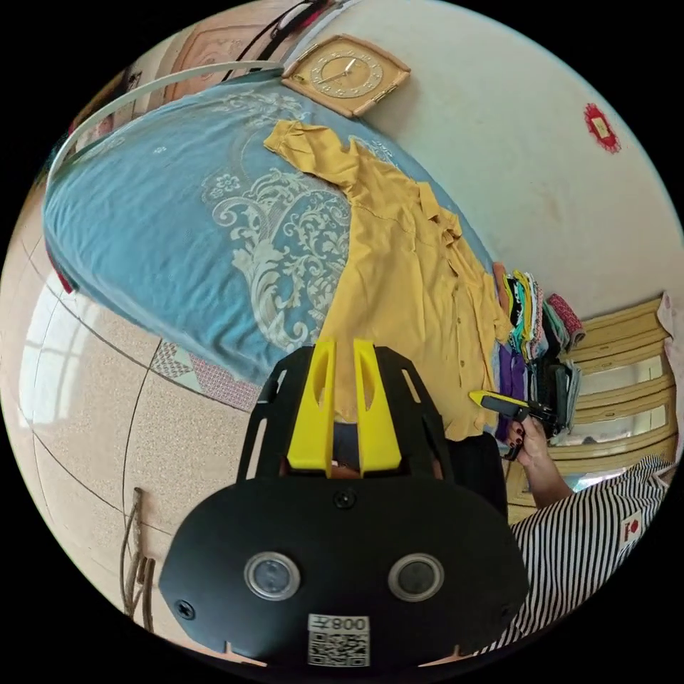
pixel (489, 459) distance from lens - 39.2 cm
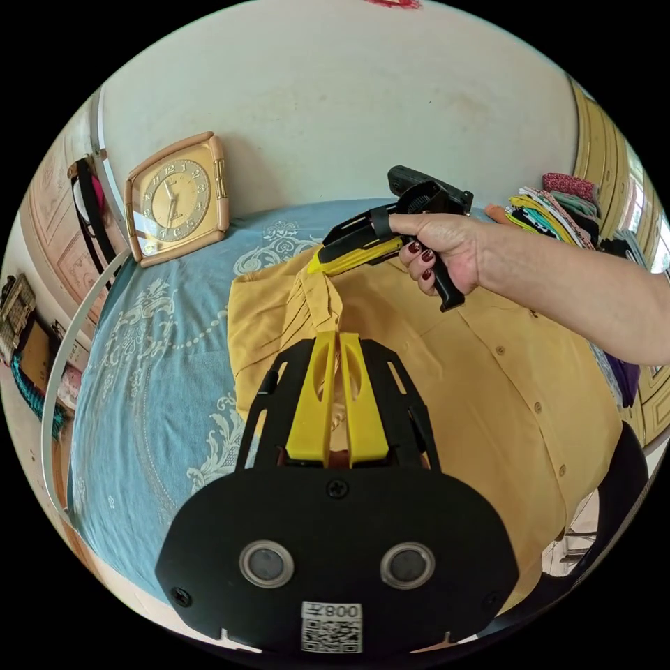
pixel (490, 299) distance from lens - 27.0 cm
